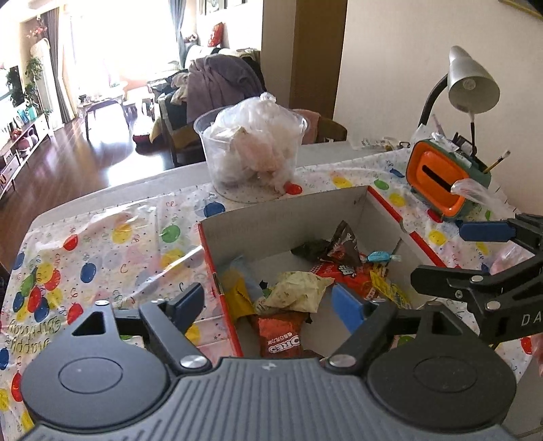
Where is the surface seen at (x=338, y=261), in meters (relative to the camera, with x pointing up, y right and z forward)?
(-0.050, 0.099, 0.352)

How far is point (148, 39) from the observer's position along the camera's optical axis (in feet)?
10.081

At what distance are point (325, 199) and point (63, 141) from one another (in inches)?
165.49

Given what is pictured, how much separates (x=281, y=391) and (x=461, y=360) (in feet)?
0.169

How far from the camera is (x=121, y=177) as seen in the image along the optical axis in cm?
203.6

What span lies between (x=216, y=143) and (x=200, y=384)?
45.6cm

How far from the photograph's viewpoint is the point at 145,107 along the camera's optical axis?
3209 millimetres

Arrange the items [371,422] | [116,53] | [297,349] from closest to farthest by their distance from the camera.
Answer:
[371,422] < [297,349] < [116,53]

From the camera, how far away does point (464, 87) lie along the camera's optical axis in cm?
39.8

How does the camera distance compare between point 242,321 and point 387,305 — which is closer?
point 387,305

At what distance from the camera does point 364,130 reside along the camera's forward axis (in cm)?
111.0

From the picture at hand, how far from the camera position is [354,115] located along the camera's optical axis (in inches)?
44.76

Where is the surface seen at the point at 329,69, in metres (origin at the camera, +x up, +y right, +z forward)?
(1.552, 0.594, 2.110)

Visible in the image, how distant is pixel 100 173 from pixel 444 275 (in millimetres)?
2719

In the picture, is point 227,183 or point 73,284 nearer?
point 73,284

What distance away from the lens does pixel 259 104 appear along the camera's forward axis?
439 mm

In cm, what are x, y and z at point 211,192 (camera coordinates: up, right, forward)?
(7.4, -12.6, 54.7)

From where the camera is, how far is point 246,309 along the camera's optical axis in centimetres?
31.4

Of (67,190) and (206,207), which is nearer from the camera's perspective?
(206,207)

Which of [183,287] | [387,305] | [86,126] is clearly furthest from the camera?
[86,126]

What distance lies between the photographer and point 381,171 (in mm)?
650

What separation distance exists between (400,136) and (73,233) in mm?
1162

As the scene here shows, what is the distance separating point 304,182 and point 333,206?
197 mm
